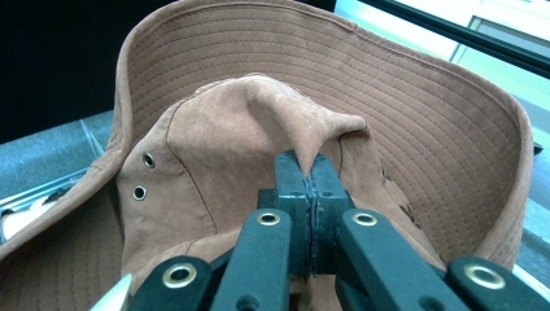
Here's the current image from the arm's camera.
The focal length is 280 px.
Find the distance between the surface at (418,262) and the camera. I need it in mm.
57mm.
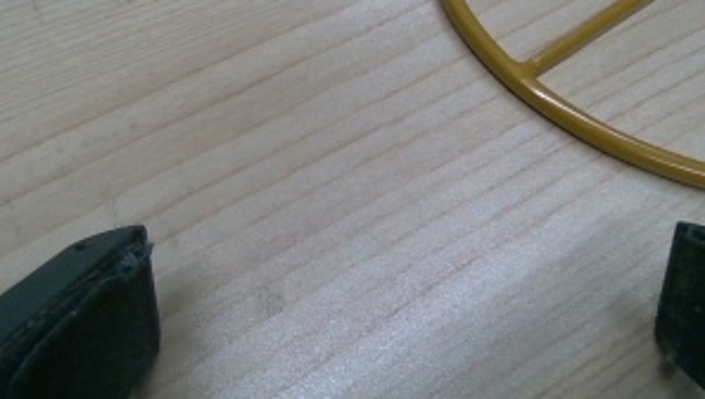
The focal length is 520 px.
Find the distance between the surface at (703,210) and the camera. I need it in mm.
127mm.
